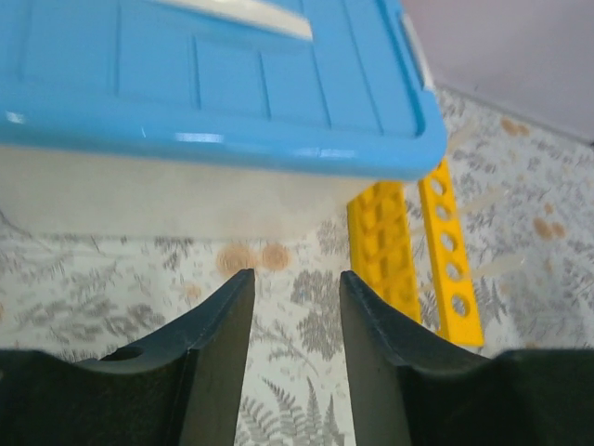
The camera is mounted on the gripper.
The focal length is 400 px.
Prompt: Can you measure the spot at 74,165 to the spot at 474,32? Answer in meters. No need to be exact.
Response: 0.61 m or so.

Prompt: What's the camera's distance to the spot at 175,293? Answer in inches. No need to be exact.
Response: Somewhere near 14 in.

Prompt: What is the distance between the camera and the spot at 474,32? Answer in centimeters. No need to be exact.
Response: 61 cm, roughly.

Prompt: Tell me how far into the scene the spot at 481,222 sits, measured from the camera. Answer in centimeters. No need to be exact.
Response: I'd estimate 56 cm.

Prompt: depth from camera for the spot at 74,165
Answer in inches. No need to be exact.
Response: 9 in from the camera.

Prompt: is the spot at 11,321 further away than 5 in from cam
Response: yes

